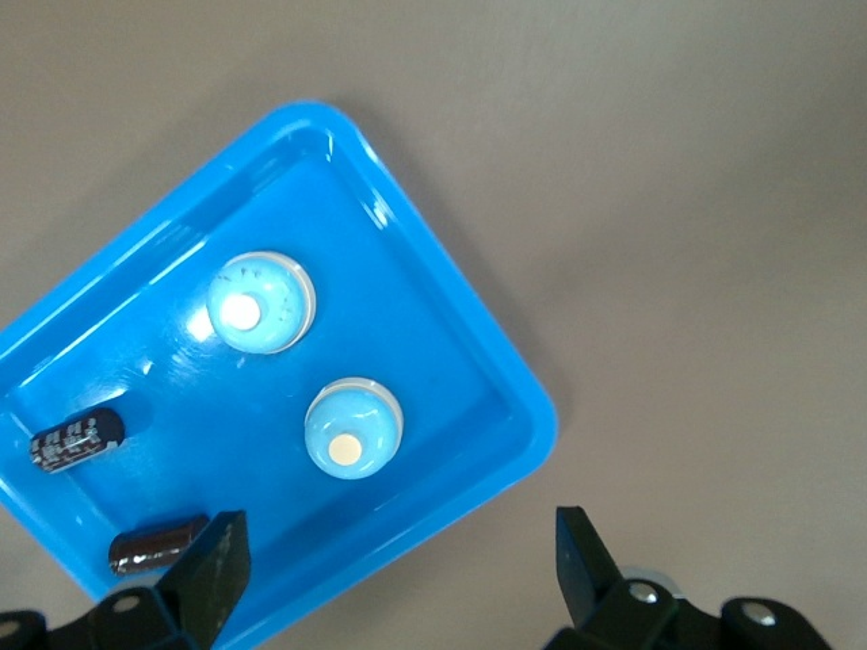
Q: Camera view: the bells at pixel <260, 302> left or right of the gripper?
A: left
Q: How far forward must the end effector still travel before its fingertips draw level with the bells at pixel <260, 302>? Answer in centimeters. Roughly is fine. Leave out the unit.
A: 15
Q: vertical gripper-frame offset to the bells at pixel <260, 302>? Answer in centimeters. Roughly is fine. Leave out the unit. Count up as positive.
A: 6
